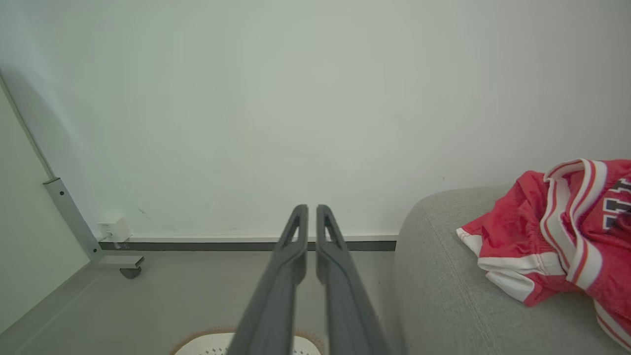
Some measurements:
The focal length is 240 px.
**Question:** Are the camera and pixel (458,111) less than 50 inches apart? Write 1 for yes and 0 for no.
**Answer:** 1

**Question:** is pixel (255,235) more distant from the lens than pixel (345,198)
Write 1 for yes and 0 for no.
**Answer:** 1

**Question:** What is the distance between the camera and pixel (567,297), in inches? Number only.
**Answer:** 8.5

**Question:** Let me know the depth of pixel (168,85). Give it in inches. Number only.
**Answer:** 26.0

